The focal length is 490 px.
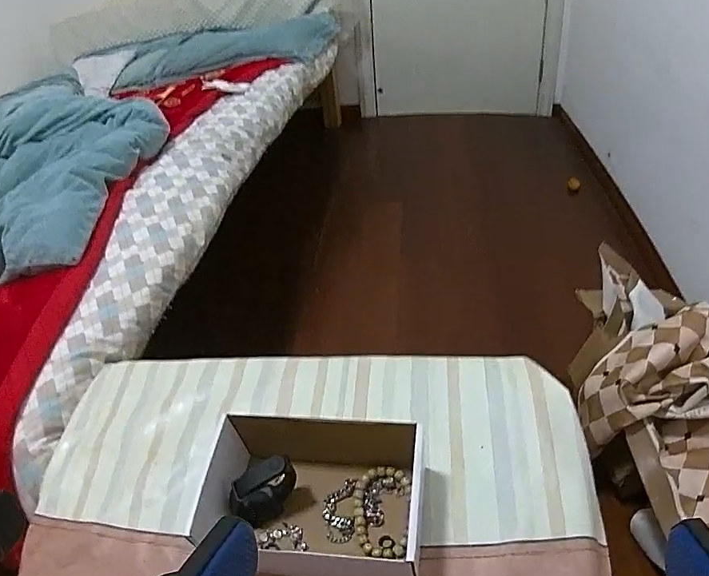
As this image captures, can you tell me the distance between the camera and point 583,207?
1.579 m

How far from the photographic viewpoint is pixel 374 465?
43.5 centimetres

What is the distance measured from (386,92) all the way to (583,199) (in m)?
1.170

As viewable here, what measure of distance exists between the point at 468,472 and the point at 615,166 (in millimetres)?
1523

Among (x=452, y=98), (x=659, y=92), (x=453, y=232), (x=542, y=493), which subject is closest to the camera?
(x=542, y=493)

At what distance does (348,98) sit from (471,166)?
84.3 centimetres

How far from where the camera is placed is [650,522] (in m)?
0.662

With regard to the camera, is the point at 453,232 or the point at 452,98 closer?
the point at 453,232

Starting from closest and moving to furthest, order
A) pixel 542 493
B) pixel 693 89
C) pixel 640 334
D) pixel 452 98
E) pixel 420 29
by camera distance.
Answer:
pixel 542 493 < pixel 640 334 < pixel 693 89 < pixel 420 29 < pixel 452 98

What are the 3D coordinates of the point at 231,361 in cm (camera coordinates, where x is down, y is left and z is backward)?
(8.2, 14.9, -57.4)

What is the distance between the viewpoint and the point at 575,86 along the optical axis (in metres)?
1.938

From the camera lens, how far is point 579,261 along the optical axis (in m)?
1.347

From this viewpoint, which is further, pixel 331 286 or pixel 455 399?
pixel 331 286

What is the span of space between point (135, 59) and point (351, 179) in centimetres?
124.5

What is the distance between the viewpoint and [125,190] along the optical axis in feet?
2.956

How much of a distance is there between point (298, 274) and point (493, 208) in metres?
0.682

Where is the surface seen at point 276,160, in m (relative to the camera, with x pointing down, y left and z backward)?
(-0.569, 0.359, -2.126)

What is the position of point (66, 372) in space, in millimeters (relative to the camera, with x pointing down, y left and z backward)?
(90, 392, -575)

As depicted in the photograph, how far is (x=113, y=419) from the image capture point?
0.532m

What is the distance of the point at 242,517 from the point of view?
39.4 cm

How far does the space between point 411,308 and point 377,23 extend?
154.5 cm

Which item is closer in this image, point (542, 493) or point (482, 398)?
point (542, 493)

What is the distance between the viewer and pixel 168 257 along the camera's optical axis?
790 millimetres
